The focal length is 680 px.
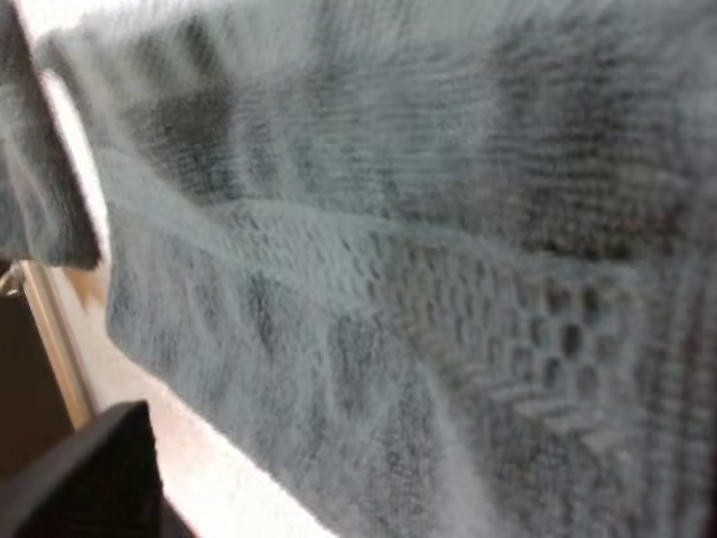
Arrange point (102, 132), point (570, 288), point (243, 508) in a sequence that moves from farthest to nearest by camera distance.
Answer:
point (243, 508)
point (102, 132)
point (570, 288)

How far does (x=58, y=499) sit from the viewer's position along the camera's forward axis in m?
0.076

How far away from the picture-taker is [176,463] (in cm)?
41.7

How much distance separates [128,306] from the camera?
0.316 m

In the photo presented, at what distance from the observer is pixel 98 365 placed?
59.2cm

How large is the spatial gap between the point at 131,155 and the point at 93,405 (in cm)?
50.4

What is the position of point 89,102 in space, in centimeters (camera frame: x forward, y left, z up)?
(25.6, 10.3, 6.6)

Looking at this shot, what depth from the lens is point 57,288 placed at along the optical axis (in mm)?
603

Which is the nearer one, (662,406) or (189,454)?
(662,406)

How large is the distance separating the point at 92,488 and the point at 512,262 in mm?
72

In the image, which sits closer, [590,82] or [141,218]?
[590,82]

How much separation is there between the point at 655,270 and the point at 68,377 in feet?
2.189

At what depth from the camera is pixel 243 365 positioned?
0.763ft

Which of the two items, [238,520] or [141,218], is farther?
[238,520]

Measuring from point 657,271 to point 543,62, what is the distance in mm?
33

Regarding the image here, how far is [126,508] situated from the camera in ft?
0.290

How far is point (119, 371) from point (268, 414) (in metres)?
0.344

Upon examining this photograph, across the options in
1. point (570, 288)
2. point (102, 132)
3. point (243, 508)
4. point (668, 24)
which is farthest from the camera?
point (243, 508)

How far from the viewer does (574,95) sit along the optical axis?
0.313ft

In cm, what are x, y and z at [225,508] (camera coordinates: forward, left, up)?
(36.4, 7.5, -12.1)

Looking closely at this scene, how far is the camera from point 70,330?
642 mm

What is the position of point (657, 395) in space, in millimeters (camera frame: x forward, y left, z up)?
(101, -43, -17)

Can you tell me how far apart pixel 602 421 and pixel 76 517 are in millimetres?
78
